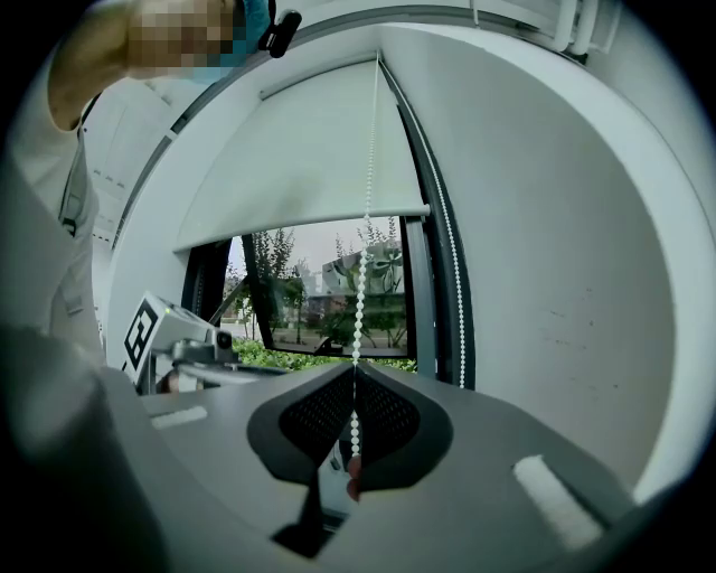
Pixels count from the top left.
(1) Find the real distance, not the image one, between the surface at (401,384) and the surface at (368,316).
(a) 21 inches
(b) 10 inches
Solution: a
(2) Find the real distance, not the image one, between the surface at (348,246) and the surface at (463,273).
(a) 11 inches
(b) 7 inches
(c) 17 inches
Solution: c
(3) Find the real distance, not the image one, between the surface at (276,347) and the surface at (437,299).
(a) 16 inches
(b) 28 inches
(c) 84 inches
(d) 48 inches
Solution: b
